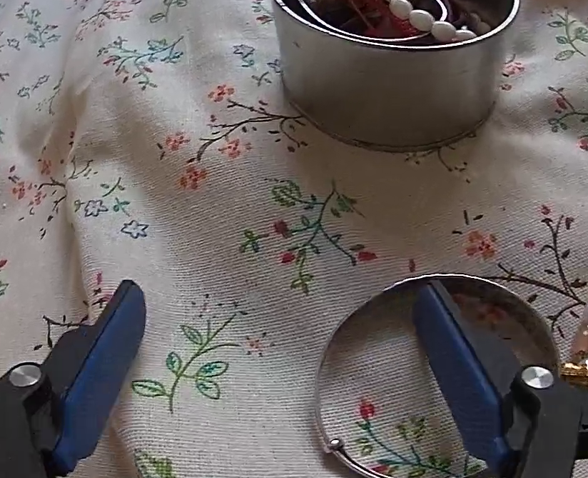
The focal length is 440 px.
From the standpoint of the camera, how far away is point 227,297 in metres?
0.140

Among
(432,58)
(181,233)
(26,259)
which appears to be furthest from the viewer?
(26,259)

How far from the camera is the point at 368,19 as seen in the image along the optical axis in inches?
6.36

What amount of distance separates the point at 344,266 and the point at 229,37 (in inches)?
5.01

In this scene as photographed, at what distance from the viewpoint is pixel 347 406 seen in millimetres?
117

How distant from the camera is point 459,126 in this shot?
0.508 feet

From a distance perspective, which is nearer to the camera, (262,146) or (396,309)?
(396,309)

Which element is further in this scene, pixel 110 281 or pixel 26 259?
pixel 26 259

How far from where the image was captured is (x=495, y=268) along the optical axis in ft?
0.417

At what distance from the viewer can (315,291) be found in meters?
0.133

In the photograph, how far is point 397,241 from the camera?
0.458 ft

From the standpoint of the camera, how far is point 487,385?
78 millimetres

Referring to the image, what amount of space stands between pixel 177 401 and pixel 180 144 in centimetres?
9.5

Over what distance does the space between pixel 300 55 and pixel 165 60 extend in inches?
3.36

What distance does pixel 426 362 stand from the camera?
119 millimetres

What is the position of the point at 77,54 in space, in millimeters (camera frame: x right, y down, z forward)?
(-123, -101, 212)

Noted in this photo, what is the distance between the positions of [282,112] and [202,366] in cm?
10.3

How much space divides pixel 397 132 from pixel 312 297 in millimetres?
68

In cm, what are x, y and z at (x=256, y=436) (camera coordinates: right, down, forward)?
(-0.9, 5.1, 10.6)

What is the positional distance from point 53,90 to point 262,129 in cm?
15.5

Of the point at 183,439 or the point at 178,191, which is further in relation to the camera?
the point at 178,191

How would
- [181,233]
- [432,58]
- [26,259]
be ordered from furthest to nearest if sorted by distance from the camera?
[26,259] > [181,233] > [432,58]

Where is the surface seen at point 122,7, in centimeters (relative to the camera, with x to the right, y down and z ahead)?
(-10.6, -13.9, 22.8)
